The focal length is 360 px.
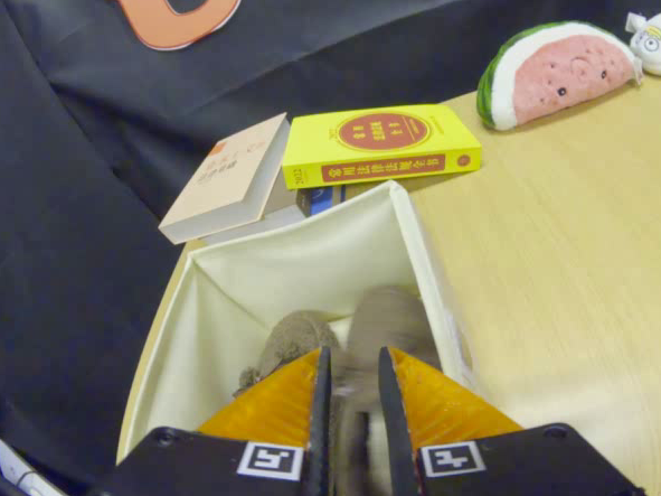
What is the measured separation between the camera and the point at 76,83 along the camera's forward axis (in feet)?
2.175

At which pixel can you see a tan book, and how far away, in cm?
(226,178), 52.7 cm

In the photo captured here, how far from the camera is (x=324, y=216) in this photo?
0.262 metres

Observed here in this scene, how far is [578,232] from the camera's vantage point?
0.314 metres

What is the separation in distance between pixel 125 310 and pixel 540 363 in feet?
3.102

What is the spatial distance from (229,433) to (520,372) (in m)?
0.254

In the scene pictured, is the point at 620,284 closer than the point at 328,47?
Yes

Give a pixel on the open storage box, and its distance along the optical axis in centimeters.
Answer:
[222, 310], 31.4 centimeters

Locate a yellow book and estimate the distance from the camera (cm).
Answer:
[379,144], 46.4 cm

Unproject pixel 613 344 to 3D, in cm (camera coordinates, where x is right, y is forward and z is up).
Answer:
(22.7, 21.9, -10.6)

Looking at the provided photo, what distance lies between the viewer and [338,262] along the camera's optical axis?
0.289m

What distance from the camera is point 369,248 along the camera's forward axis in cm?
27.5

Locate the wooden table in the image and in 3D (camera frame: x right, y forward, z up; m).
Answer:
(645, 255), at (0.300, 0.248, -0.026)

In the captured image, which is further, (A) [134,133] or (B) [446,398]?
(A) [134,133]

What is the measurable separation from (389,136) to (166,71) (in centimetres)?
59.7

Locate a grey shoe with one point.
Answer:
[386,327]

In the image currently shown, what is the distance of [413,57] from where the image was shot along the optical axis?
65.8 cm

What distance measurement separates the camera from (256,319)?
34.8 cm

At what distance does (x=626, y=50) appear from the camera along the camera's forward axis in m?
0.336

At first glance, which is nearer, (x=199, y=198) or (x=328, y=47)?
(x=199, y=198)

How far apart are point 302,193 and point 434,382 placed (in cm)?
41.4

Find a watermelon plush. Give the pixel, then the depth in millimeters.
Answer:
[559,73], 384 millimeters

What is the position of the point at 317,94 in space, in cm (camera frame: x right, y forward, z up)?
(-3.6, 73.7, 38.8)
